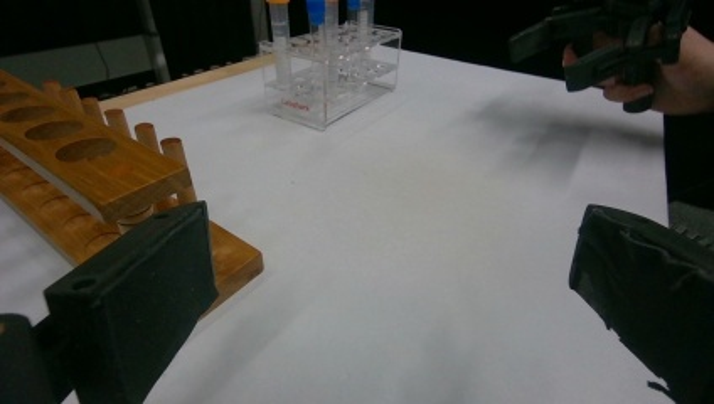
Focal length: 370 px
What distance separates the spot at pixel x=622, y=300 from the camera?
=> 7.2 centimetres
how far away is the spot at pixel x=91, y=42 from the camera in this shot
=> 144.7 centimetres
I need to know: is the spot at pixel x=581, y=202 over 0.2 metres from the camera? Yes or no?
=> Yes
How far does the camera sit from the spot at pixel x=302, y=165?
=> 31.6 centimetres
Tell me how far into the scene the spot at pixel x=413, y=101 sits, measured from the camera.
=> 44.7 centimetres
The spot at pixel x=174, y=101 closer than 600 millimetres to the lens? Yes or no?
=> Yes
